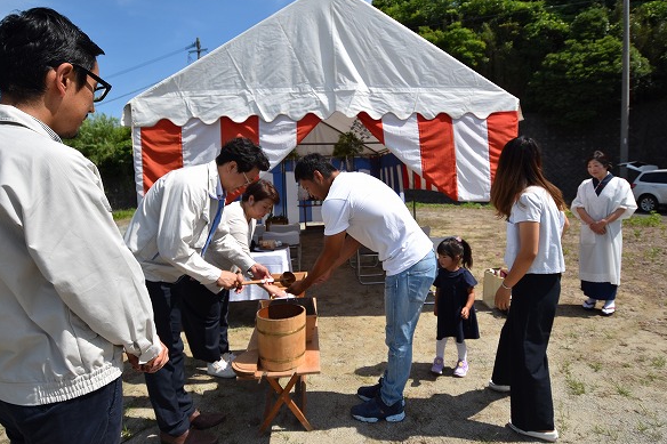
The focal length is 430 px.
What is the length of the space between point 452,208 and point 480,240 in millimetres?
6648

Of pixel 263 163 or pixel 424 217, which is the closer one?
pixel 263 163

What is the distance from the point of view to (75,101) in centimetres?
121

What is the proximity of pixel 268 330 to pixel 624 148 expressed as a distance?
16.3 meters

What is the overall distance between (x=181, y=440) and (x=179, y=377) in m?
0.36

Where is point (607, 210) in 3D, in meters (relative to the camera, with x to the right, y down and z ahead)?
(2.86, -0.12, 4.38)

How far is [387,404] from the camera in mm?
2712

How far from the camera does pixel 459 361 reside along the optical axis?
3296mm

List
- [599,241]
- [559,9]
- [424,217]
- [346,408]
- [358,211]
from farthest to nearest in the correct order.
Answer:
[559,9]
[424,217]
[599,241]
[346,408]
[358,211]

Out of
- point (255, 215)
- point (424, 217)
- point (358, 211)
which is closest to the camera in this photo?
point (358, 211)

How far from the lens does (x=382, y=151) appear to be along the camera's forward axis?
26.1 ft

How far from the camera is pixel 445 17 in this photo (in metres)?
22.4

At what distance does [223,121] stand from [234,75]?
0.50 meters

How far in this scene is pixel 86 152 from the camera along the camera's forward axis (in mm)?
21609

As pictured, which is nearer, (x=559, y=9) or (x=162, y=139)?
(x=162, y=139)

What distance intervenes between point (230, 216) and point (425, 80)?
8.08 feet

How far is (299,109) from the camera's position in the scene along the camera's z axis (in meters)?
4.37

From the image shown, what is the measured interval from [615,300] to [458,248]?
2831 millimetres

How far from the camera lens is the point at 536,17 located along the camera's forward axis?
64.2ft

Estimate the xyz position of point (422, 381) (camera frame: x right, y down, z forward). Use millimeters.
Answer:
(666, 1194, 3216)

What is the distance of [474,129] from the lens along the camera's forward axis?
4.45 metres

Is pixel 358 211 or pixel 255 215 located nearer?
pixel 358 211

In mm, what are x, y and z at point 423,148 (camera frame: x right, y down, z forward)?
(936, -762, 4424)
